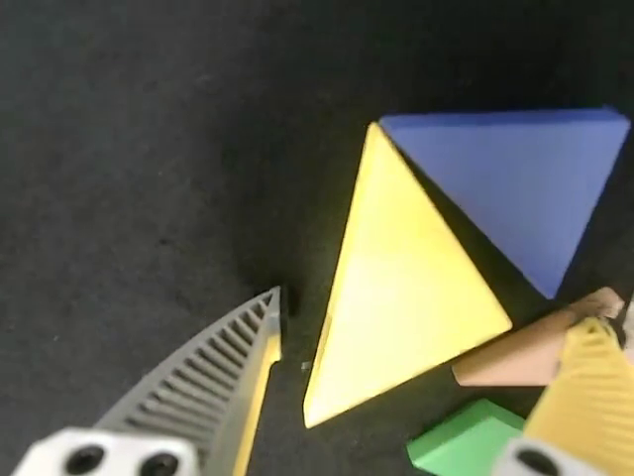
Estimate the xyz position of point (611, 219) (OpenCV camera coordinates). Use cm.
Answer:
(7.3, -0.3, 10.7)

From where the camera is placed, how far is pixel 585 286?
12.0 cm

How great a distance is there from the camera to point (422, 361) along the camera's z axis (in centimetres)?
12.3

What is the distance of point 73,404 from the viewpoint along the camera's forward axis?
12.9 cm

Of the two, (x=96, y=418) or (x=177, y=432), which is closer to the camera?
(x=177, y=432)

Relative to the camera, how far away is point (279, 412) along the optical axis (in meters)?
0.14

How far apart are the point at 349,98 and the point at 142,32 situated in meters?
0.04

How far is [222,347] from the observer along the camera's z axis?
0.10 m

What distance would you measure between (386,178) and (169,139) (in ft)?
0.14

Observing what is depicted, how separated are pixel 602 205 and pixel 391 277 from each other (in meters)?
0.05

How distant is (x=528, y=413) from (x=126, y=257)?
14.0 cm

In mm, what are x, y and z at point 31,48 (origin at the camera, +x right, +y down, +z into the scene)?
(-47, -31, 76)

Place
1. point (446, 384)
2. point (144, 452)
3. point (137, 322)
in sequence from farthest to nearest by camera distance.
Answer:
point (446, 384), point (137, 322), point (144, 452)

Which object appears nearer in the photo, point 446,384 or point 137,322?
point 137,322

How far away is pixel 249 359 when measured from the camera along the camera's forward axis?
3.87 inches

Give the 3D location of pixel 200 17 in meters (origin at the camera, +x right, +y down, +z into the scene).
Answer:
(-0.018, -0.036, 0.075)

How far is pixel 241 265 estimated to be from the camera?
0.11m

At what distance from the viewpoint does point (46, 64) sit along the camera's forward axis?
0.08 metres

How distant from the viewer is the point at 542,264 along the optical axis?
106 millimetres

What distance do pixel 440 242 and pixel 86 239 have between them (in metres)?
0.08

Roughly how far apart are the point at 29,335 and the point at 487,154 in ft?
0.39

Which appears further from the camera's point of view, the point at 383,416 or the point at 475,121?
the point at 383,416

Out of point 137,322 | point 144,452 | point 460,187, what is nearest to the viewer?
point 144,452
